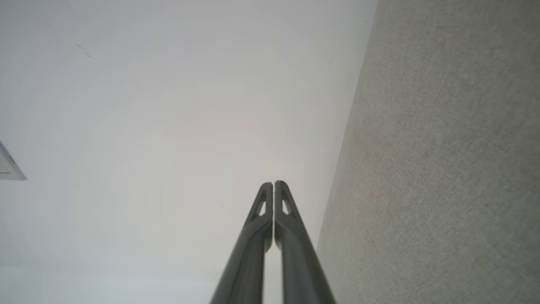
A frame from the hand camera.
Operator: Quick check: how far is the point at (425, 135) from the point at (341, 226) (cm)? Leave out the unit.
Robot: 27.1
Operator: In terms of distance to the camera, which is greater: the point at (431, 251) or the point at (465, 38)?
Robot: point at (431, 251)
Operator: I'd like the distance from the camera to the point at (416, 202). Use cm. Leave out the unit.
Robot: 19.6
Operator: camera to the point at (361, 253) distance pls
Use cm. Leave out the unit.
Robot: 30.9
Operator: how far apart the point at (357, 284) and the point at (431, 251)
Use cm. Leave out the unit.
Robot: 18.5
